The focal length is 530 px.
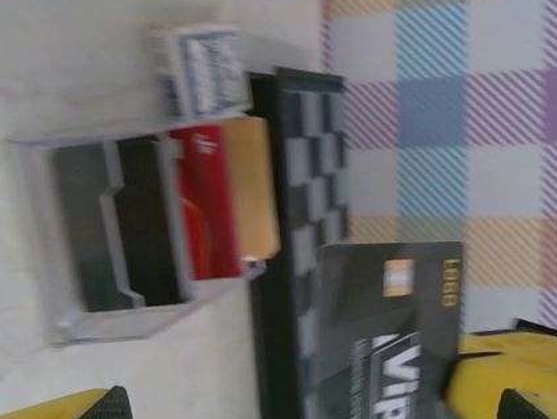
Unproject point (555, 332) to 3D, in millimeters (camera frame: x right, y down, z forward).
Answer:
(119, 53, 216)

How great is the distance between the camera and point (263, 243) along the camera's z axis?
31.7cm

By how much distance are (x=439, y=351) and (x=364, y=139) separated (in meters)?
0.56

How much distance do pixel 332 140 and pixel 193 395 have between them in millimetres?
286

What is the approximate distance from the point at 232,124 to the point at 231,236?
63 mm

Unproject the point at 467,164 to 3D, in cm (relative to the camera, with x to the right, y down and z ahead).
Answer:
(23.8, -5.6, 64.7)

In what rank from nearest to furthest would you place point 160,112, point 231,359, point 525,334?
point 525,334 → point 160,112 → point 231,359

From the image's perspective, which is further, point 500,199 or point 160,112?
point 500,199

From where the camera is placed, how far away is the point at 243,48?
452 millimetres

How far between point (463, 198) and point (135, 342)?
46.8 centimetres

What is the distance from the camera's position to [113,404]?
0.285ft

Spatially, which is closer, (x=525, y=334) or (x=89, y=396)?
(x=89, y=396)

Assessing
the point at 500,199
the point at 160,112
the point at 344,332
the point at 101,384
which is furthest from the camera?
the point at 500,199

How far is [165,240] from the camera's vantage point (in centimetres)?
26.5

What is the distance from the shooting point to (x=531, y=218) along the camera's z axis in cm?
62.2

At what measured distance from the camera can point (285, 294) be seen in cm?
45.3

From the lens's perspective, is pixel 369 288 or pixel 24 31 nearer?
pixel 369 288

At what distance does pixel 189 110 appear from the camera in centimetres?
34.6

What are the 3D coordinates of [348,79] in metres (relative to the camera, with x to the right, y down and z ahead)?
(0.094, -0.173, 0.698)

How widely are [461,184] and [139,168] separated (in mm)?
496

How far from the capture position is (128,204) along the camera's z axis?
0.835ft

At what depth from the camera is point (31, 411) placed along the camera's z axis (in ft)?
0.27

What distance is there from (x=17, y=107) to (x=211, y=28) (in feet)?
0.52
